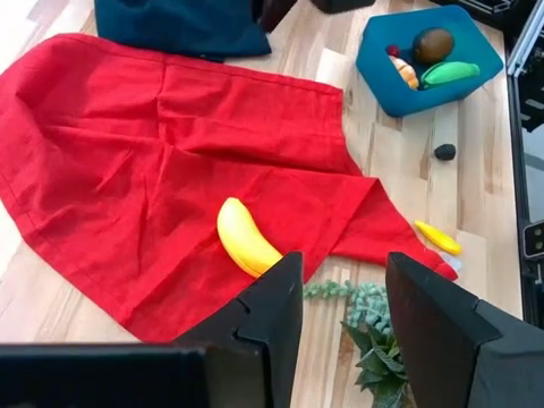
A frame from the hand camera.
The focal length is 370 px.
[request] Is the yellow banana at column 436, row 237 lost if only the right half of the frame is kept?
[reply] No
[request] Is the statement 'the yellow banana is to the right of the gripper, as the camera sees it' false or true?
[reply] True
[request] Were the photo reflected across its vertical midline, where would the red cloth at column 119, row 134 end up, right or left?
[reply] Right
